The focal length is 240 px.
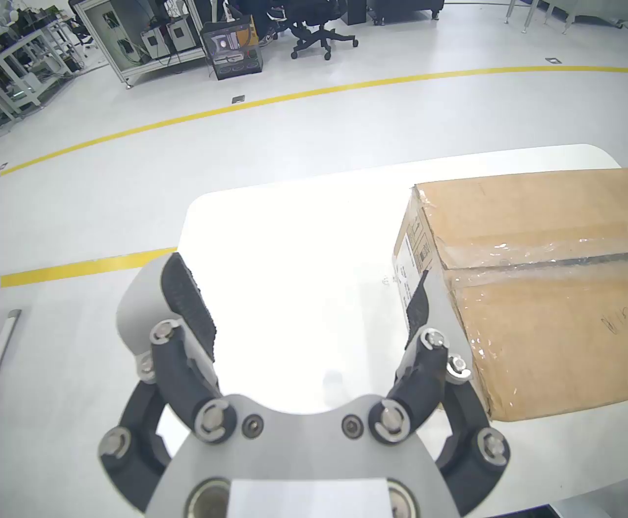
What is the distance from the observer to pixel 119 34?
2.193 m

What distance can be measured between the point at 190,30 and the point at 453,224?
3.373 m

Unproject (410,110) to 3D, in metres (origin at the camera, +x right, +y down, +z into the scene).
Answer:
(0.747, -1.086, 1.634)

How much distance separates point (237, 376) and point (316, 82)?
7.843 feet

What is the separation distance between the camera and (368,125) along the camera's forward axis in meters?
1.607

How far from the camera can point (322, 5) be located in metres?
1.931

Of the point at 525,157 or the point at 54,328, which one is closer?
the point at 525,157

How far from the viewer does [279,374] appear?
34.3cm

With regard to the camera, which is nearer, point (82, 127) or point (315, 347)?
point (315, 347)

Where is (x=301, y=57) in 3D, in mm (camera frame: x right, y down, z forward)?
(-50, -2078, 2283)

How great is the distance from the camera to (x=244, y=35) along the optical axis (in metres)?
2.040

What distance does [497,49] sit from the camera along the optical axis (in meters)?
1.985

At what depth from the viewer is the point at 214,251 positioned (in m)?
0.470

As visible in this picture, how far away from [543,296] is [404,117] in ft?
5.932

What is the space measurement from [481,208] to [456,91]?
6.961 feet

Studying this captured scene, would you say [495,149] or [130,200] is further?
[130,200]

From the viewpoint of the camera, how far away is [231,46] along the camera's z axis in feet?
6.861

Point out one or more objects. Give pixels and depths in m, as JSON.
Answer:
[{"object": "white label", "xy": [410, 260], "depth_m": 0.311}]
